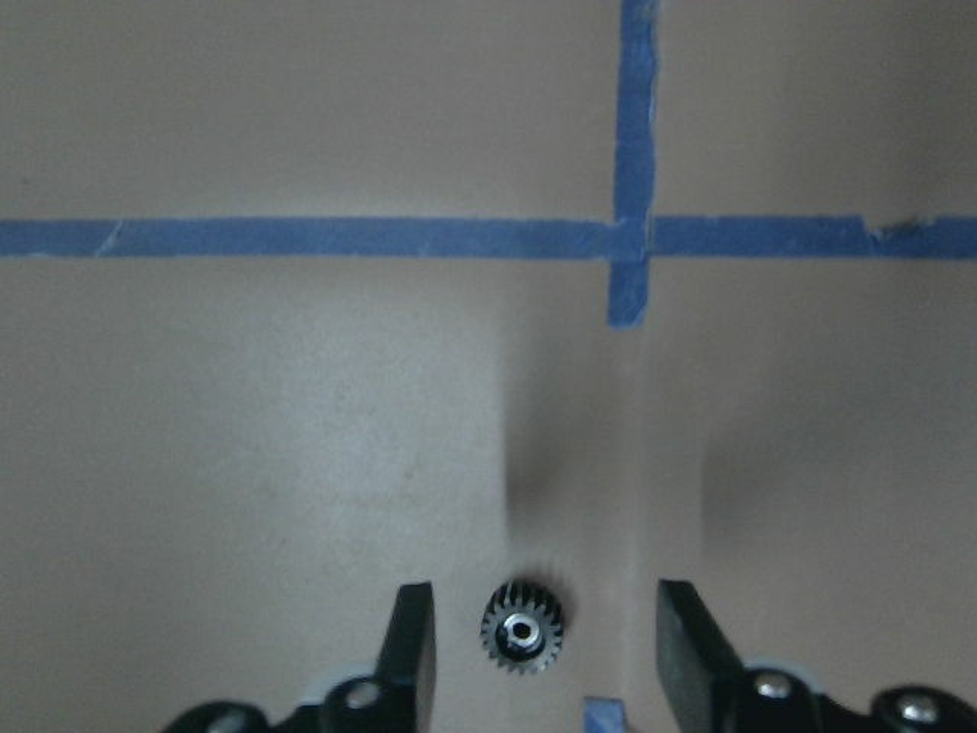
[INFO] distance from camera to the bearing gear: 187 mm
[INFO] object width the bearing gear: 21 mm
